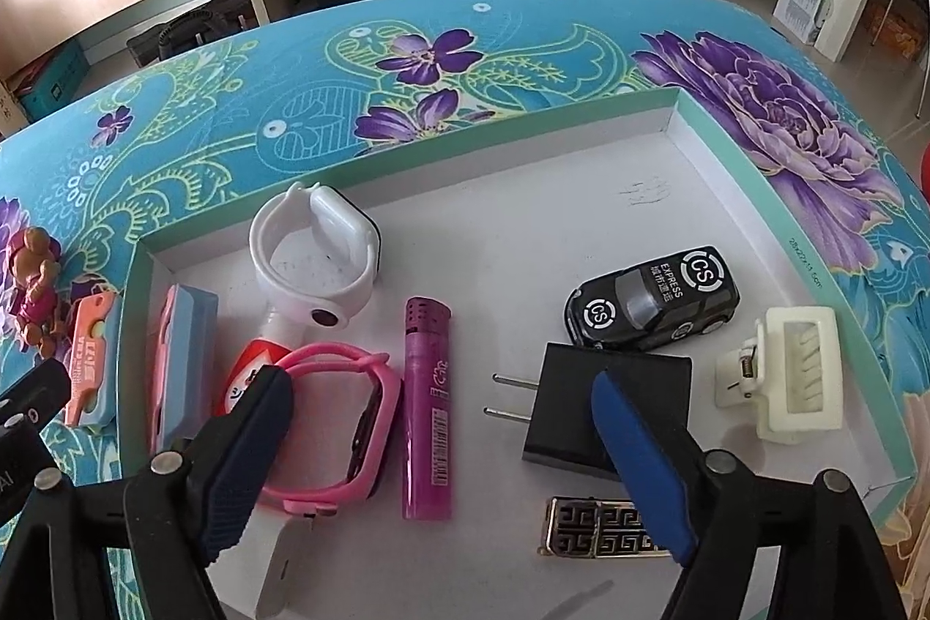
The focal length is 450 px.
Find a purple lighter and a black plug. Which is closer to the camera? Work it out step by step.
Purple lighter: pixel (427, 318), depth ≈ 16.0 cm
Black plug: pixel (561, 431), depth ≈ 12.5 cm
Compare the depths: 12.5 < 16.0
Answer: black plug
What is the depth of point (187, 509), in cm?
6.0
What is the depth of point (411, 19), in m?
0.297
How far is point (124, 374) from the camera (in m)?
0.146
